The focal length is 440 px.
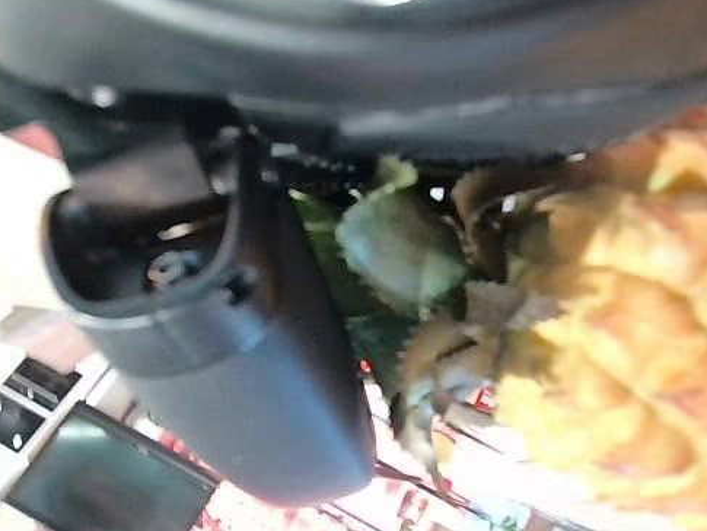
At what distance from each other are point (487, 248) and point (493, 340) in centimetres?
1.9

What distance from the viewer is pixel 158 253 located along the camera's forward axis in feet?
0.20

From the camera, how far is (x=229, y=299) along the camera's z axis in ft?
0.18

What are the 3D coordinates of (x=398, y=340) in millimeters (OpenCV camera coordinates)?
(10, 17, 96)

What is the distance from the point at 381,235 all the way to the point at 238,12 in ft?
0.15

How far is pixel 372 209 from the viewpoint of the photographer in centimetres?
8.1

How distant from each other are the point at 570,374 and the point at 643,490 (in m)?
0.03

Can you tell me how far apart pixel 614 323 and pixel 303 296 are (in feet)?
0.19

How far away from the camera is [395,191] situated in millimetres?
82

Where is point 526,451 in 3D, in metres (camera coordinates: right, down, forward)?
(0.036, 0.039, 0.089)

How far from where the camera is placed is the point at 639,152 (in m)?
0.09

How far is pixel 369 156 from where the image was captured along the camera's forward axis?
66 millimetres

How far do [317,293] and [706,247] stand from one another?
69 millimetres

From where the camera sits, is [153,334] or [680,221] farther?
[680,221]

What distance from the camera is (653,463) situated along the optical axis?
3.07 inches

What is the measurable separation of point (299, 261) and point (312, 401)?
2.3cm

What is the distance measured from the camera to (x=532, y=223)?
3.47 inches

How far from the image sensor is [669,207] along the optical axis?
3.17 inches

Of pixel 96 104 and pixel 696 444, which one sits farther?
pixel 696 444

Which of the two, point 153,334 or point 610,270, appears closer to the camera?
point 153,334

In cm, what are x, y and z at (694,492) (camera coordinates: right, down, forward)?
(6.6, 4.4, 8.0)
